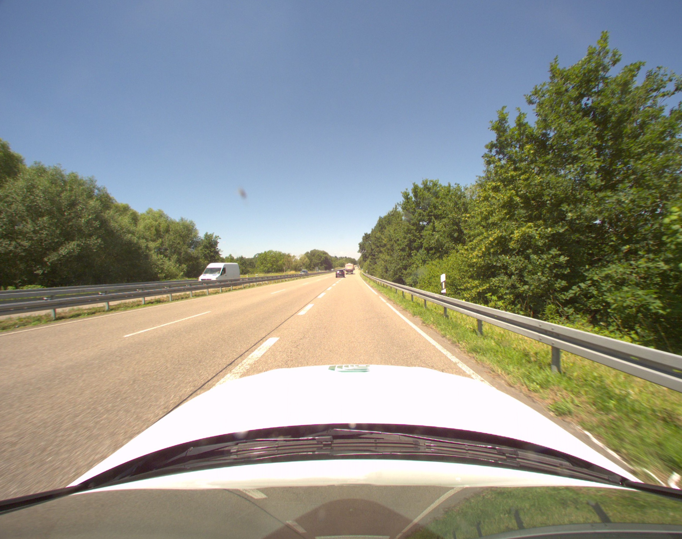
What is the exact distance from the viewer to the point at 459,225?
1540cm

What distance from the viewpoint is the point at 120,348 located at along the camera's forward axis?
5372 millimetres

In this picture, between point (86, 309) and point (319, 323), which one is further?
point (86, 309)

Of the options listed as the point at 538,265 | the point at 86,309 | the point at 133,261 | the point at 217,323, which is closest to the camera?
the point at 538,265

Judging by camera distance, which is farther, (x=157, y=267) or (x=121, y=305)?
(x=157, y=267)

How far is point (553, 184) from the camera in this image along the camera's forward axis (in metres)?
6.90

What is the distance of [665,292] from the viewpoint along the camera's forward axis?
4.36 m

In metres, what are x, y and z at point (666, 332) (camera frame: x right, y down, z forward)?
(6.60, 1.32, 5.25)

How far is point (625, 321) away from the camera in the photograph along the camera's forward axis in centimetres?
620

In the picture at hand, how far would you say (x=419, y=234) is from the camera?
2300cm

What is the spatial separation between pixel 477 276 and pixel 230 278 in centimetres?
2552

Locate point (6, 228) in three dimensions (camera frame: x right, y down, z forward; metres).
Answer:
(-28.91, -3.31, 21.77)

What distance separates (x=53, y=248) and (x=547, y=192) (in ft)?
128

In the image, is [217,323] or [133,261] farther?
[133,261]

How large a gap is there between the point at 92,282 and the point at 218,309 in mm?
27854

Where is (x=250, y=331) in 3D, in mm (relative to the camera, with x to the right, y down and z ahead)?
(-2448, 1613, 6581)

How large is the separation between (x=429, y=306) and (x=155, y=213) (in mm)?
58499

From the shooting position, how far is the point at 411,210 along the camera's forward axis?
2288 cm

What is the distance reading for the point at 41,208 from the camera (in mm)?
23505

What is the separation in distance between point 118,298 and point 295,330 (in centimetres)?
1022

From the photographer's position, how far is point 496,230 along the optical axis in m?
8.45

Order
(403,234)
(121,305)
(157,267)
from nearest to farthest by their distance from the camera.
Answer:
(121,305)
(403,234)
(157,267)

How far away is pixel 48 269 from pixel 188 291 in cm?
1878
